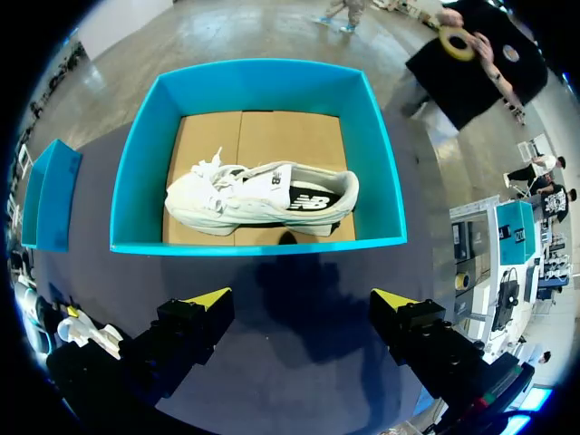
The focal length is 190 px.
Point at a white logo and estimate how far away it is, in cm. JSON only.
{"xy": [304, 203], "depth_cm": 26.4}
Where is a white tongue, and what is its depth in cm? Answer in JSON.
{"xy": [270, 186], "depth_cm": 20.9}
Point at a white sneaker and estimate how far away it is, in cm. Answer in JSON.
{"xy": [216, 198], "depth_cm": 21.9}
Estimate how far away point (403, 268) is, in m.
0.35
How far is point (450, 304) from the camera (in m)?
0.37
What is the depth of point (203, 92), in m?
0.26
